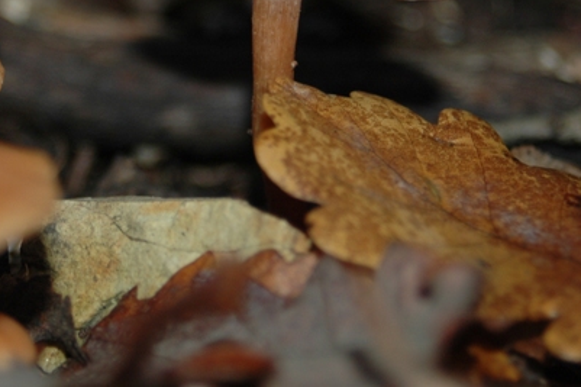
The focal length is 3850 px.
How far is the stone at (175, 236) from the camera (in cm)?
45.7
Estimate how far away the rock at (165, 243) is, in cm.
45.7
